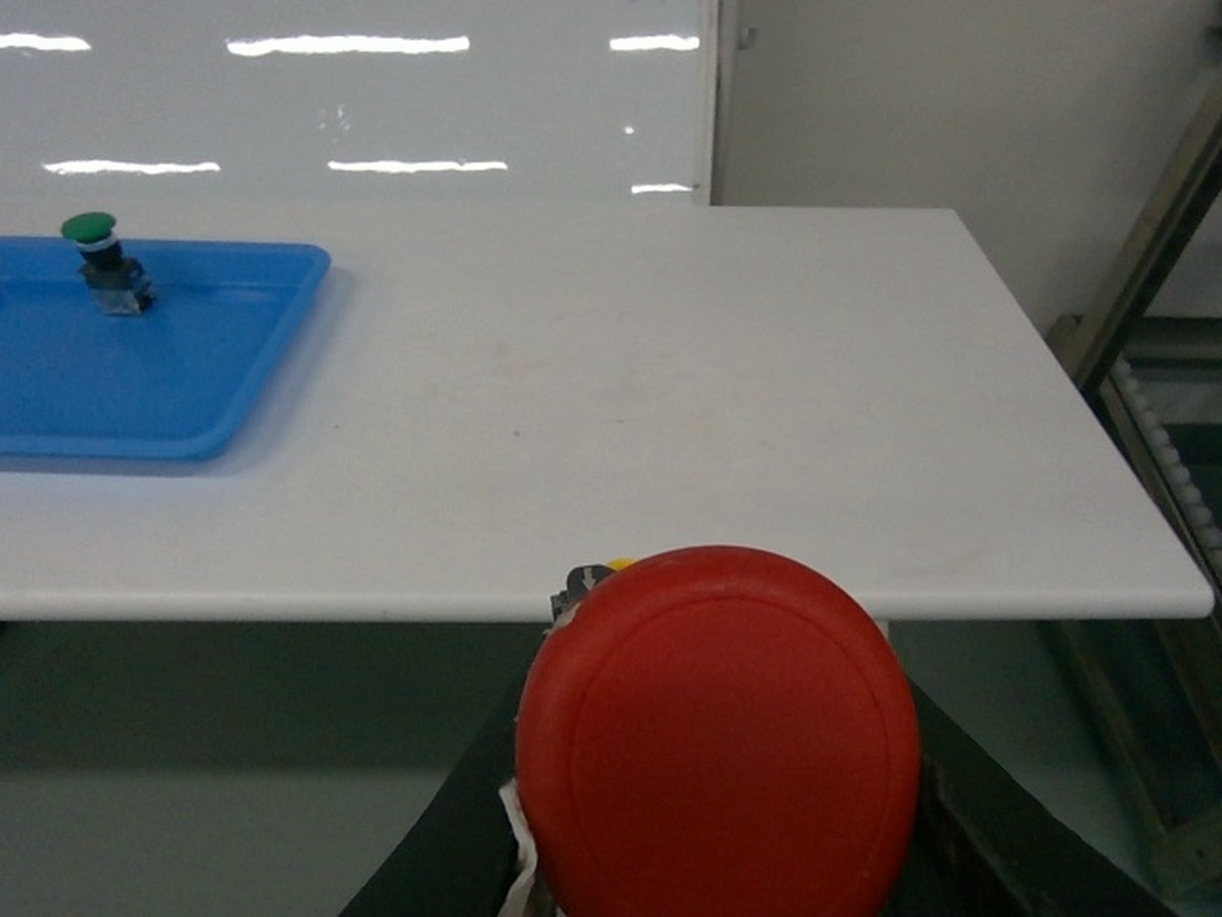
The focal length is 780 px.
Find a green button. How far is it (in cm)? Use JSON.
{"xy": [86, 228], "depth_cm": 58.4}
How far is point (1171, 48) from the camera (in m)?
1.003
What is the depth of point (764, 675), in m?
0.068
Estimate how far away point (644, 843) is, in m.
0.065
